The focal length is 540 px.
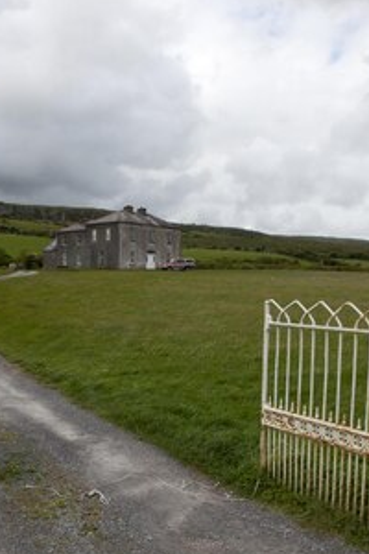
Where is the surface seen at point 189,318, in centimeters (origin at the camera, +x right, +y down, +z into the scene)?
(19, 181, 2250)

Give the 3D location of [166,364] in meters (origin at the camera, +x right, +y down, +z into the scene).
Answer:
(-0.44, 2.26, 13.57)

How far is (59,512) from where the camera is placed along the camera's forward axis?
19.5ft

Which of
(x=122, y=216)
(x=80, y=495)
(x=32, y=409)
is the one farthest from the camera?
(x=122, y=216)

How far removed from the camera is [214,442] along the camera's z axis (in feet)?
26.0

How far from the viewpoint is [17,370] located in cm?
1409

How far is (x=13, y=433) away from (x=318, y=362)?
26.7 ft

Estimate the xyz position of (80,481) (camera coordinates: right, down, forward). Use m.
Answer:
(-1.36, 2.68, 6.87)

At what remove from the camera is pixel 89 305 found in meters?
27.6

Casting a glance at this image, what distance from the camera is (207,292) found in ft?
115

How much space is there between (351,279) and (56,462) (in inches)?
1797

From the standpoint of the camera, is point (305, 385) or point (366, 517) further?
point (305, 385)

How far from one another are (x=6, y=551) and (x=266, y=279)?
44.3 m

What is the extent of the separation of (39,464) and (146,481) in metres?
1.63

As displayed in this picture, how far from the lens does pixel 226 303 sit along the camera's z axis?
2831cm

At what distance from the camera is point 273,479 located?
22.2ft

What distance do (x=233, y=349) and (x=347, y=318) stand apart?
9.45m

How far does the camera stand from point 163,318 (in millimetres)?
22556

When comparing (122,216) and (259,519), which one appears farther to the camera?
(122,216)

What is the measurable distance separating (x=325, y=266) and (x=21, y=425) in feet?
225

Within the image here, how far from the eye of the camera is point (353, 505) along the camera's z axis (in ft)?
19.2

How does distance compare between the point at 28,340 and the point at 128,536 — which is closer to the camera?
the point at 128,536

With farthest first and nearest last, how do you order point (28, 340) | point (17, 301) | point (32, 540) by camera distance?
point (17, 301)
point (28, 340)
point (32, 540)
